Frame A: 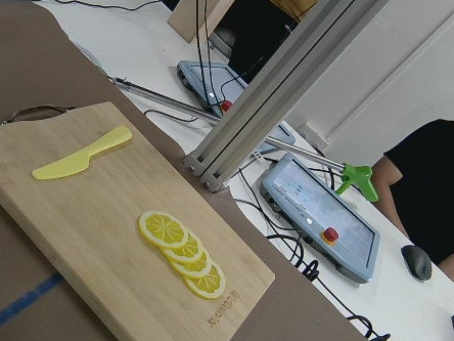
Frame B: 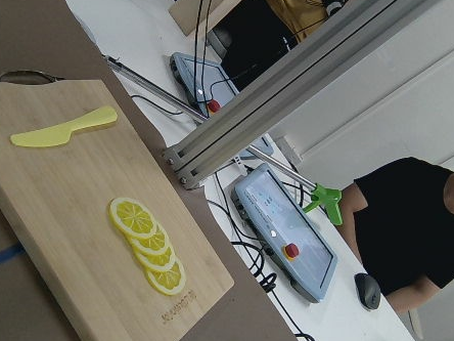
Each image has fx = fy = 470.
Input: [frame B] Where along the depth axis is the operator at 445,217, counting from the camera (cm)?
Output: About 163.8cm.
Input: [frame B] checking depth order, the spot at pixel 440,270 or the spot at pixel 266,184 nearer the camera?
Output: The spot at pixel 266,184.
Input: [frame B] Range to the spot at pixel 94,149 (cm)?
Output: About 54.9cm.
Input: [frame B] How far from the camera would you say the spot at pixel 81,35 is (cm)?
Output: About 70.1cm.
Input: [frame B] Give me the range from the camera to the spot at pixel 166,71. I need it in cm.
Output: About 108.8cm.
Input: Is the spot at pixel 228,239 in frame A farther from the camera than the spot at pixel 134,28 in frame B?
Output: No.
